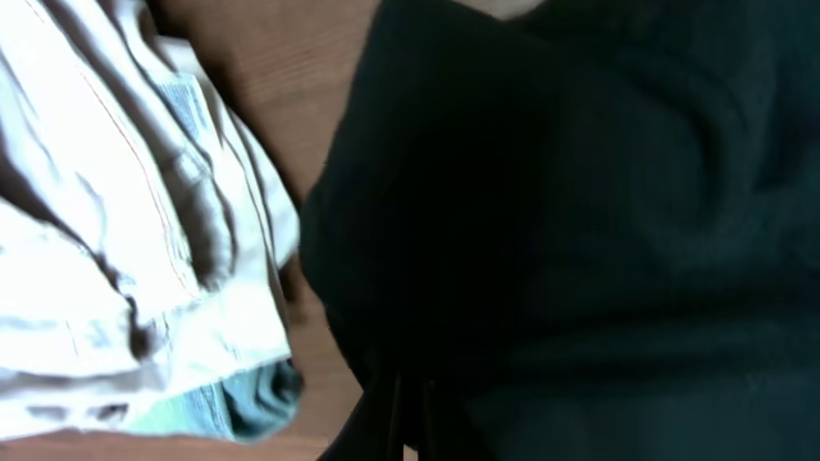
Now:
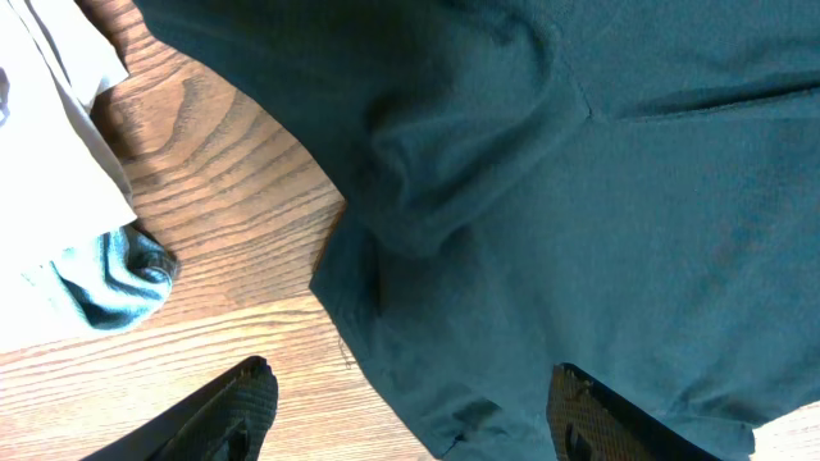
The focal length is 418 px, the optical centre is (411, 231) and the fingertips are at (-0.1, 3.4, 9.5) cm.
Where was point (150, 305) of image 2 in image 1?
[277, 422]
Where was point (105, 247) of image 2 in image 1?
[259, 371]
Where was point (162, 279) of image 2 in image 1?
[291, 400]
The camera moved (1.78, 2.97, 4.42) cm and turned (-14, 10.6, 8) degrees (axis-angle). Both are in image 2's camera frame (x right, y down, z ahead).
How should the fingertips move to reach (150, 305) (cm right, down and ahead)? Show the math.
Same point in image 1: (277, 422)
Lens distortion: small
Corrected for the turn = (277, 422) rotated by (14, -10.6, -8) degrees = (223, 339)
Disparity in x = 223 − 150 = 73 px
Pixels from centre = 223 − 411 = -188 px
Depth = (focal length × move right − pixels from centre × move ahead) / disparity = (418 × 1.78 − (-188) × 4.42) / 73 = (744.04 − (-830.96)) / 73 = 1575 / 73 = 21.6 cm
Right of the camera ≈ -13.7 cm
Down from the camera ≈ 3.9 cm
Offset = (right, down, depth) − fingertips = (-13.7, 3.9, 21.6) − (-0.1, 3.4, 9.5) = (-13.6, 0.5, 12.1) cm
Between the fingers? no
